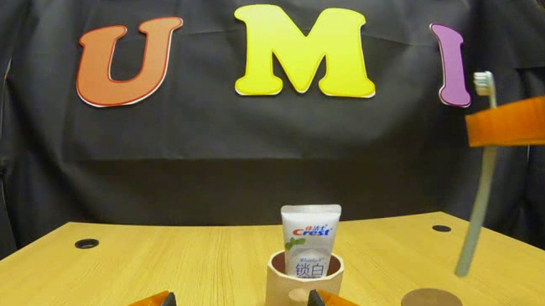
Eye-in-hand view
* **the white toothpaste tube span across:** 1.5 inches
* **the beige cup at (x=288, y=287) to the coaster at (x=429, y=304) dist:** 8.7 inches
